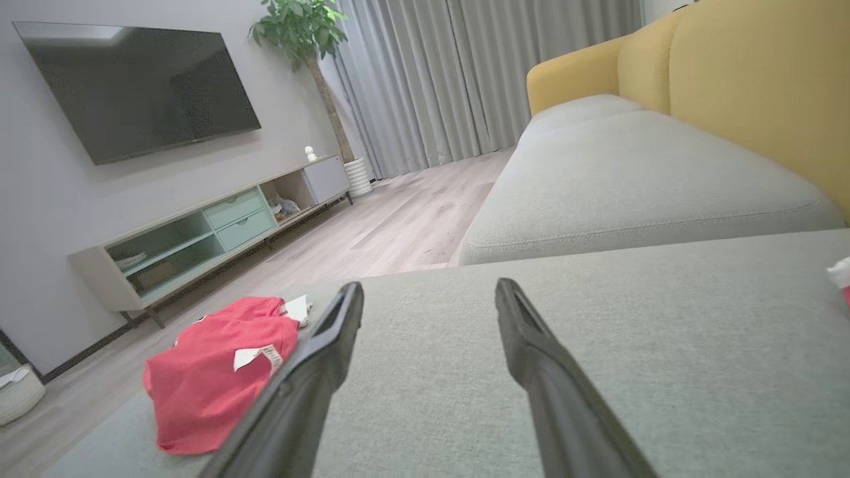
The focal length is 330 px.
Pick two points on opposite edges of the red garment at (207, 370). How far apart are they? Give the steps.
True span ≈ 19.1 cm
Edge pixels: (157, 435), (267, 296)
Span in pixels = √((267 - 157)² + (435 - 296)²) = 177 px
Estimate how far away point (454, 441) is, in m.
0.208
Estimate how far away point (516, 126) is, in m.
3.316
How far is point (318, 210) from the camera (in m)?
3.305
